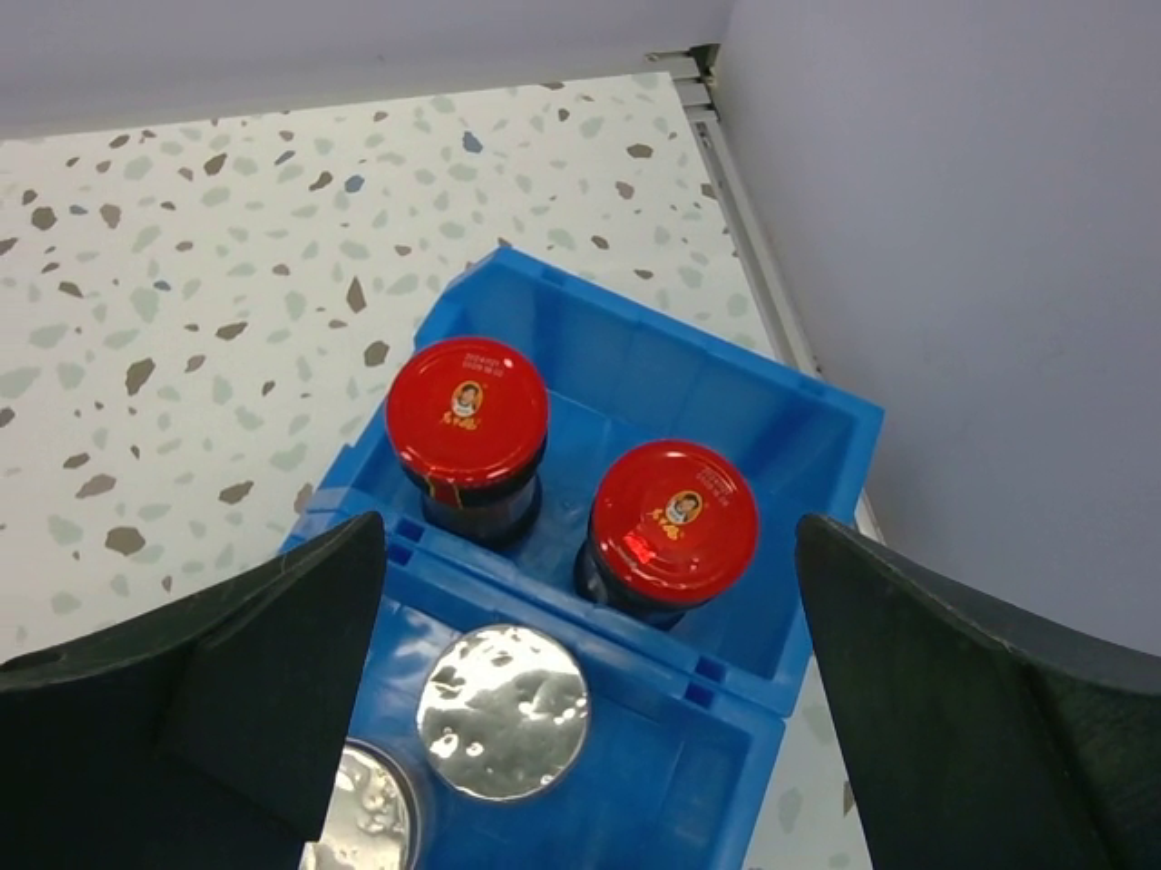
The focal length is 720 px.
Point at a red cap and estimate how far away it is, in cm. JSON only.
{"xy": [675, 515], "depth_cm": 27.9}
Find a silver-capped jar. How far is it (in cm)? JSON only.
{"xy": [501, 720], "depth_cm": 23.4}
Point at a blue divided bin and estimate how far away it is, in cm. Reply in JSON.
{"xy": [635, 376], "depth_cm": 38.6}
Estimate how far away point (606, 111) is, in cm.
53.7
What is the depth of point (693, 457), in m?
0.289
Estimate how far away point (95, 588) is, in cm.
38.0
